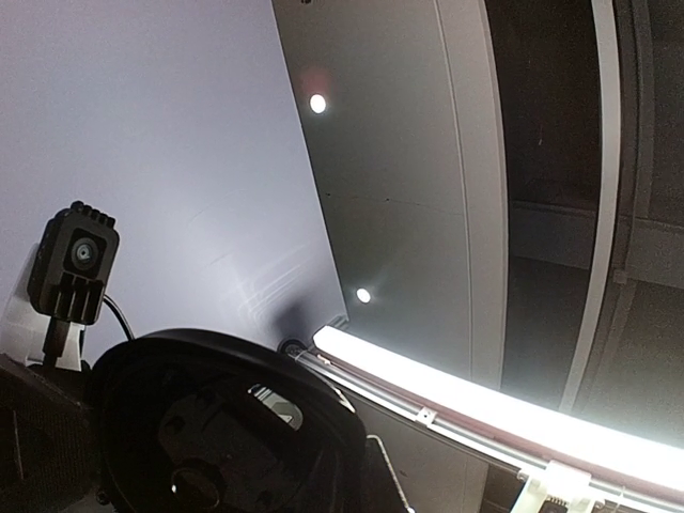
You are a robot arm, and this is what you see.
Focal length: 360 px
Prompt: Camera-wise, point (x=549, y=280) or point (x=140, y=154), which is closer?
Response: point (x=140, y=154)

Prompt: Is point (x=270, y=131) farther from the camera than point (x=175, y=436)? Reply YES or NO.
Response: YES

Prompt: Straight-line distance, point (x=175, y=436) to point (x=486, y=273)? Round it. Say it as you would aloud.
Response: one hundred ninety centimetres

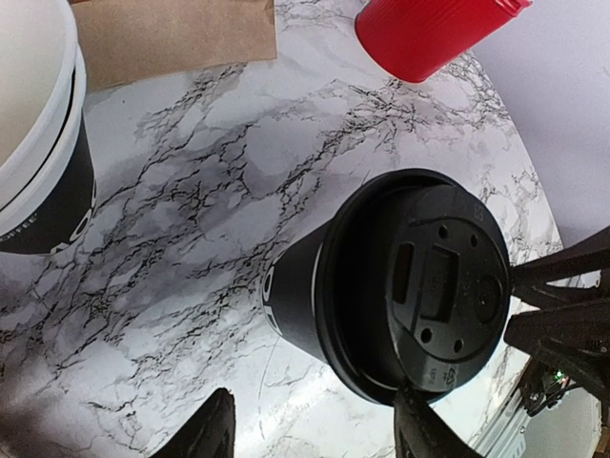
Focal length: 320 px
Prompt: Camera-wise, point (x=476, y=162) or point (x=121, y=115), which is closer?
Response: point (x=121, y=115)

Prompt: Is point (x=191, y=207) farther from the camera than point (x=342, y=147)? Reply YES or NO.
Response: NO

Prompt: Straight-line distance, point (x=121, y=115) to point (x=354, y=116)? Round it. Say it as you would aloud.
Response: eighteen centimetres

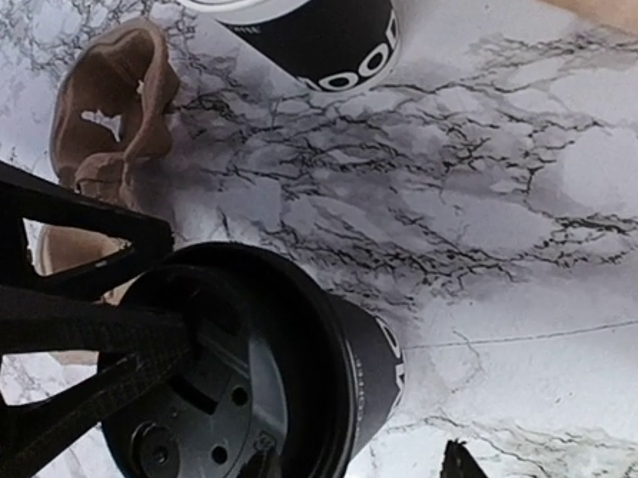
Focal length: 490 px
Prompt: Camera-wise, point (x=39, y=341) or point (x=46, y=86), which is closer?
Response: point (x=39, y=341)

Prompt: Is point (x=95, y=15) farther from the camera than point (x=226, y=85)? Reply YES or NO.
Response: YES

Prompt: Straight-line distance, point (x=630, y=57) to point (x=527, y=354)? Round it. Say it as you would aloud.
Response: sixteen centimetres

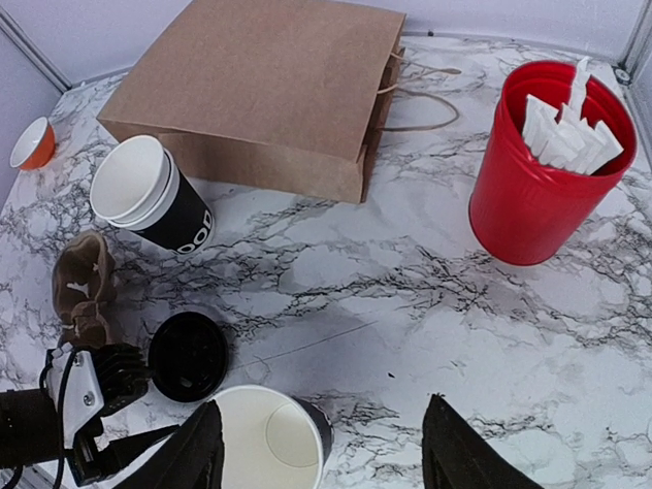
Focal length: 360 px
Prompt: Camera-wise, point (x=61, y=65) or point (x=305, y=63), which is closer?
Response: point (x=305, y=63)

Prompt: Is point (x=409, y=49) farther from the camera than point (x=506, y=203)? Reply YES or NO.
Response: YES

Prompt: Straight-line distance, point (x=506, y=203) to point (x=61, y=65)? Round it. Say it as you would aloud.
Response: ninety-four centimetres

